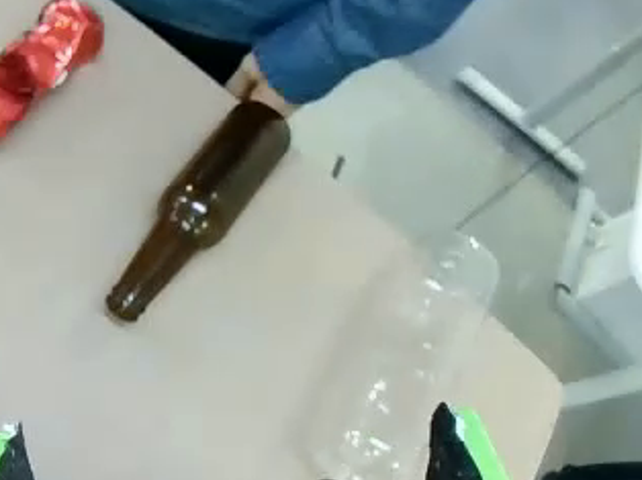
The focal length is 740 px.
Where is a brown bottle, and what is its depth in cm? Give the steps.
Pixel: (227, 170)
Opposite edges: (166, 192), (222, 236)
Size in pixels = sqrt((222 - 166)^2 + (236 - 192)^2) = 71 px
True size: about 4.8 cm
Distance = focal length * true size / size in pixels = 740 * 4.8 / 71 = 50.0 cm
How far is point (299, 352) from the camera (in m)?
0.527
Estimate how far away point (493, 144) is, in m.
1.718
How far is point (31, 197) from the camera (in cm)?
49.1
